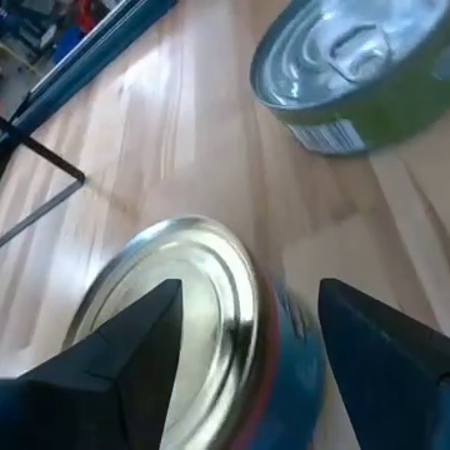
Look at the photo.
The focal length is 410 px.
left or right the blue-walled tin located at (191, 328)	left
